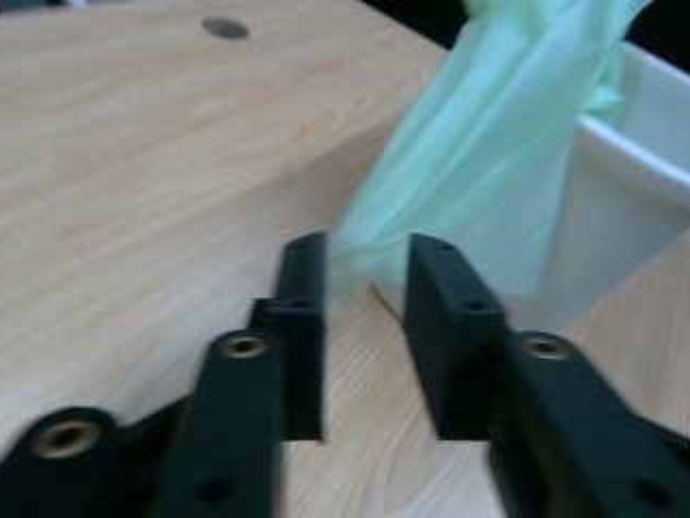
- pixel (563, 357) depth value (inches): 2.7
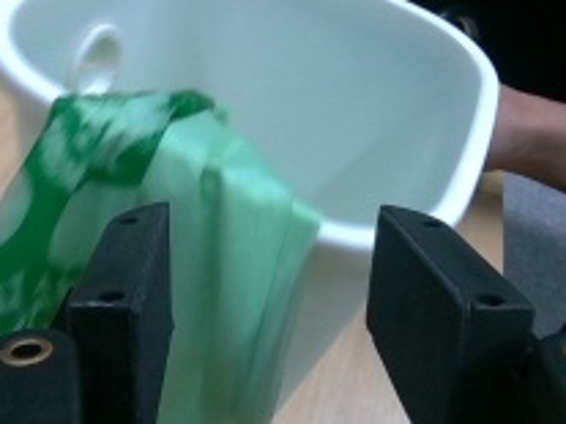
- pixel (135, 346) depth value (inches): 2.8
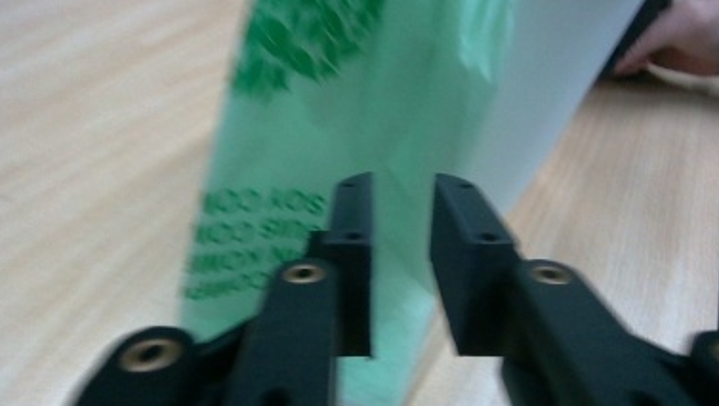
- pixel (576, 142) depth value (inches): 10.9
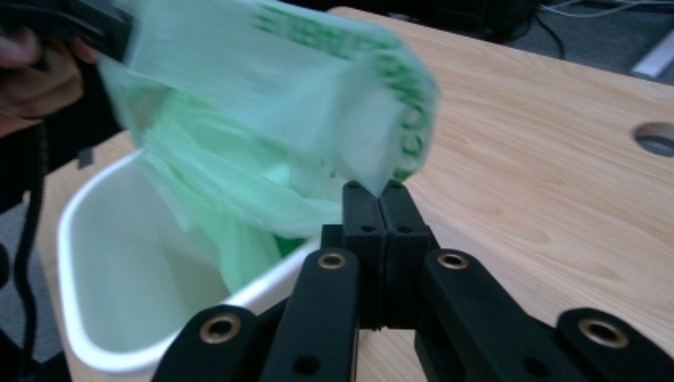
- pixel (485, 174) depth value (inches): 13.1
